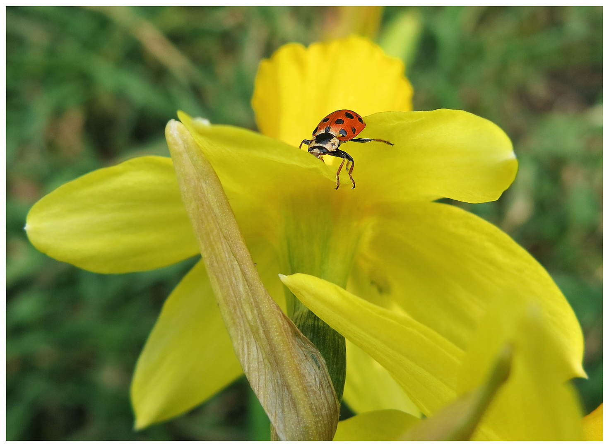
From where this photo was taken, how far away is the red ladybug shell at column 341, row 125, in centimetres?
Maybe 8.6 cm.
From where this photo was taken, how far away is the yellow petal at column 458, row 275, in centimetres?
Maybe 9.3 cm.
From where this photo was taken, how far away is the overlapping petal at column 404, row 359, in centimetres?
Maybe 7.4 cm.
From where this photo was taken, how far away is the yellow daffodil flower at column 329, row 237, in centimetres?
Maybe 9.2 cm.
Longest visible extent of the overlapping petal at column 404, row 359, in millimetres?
29 mm.
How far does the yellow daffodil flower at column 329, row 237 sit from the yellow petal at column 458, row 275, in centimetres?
Looks like 1.6 cm.
